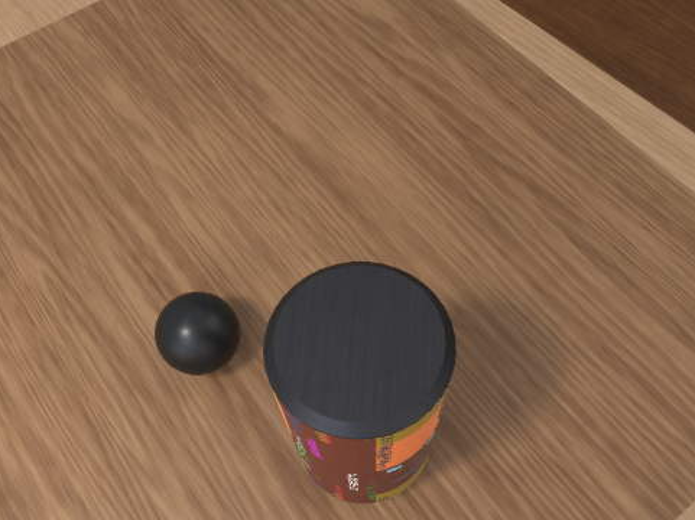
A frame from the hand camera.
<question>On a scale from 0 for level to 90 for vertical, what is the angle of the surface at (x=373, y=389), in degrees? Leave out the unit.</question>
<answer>0</answer>
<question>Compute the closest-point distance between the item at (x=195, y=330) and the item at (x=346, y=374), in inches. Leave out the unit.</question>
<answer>1.7</answer>
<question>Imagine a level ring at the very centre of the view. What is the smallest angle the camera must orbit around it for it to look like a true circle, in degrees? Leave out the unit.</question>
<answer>31</answer>
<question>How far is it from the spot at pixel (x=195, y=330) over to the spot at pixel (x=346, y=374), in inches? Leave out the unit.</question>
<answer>4.9</answer>
